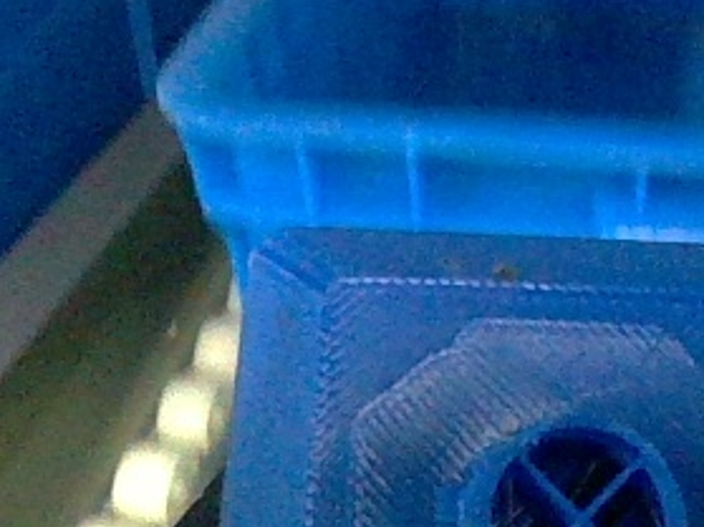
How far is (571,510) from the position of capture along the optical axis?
62 millimetres

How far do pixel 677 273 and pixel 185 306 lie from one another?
0.415 m

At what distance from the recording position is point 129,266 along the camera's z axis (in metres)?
0.474

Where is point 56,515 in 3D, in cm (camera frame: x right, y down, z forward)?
(-10.8, 9.3, 38.4)

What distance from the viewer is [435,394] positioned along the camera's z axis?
64 millimetres

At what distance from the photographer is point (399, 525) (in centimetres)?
6.2

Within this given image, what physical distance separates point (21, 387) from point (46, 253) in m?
0.075

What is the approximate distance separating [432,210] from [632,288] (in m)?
0.179

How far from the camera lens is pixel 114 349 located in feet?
1.469

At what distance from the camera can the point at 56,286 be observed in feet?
1.443

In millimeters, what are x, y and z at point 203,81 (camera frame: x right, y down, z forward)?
(-37, -46, 258)

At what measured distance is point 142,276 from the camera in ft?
1.569

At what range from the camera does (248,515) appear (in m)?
0.065

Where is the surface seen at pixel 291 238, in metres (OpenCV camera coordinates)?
(-0.004, -0.002, 0.070)

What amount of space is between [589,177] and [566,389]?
0.172 m

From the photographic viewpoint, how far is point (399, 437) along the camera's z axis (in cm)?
6.3

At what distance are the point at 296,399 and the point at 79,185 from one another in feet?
1.500

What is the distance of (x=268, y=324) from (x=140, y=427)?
1.181 feet
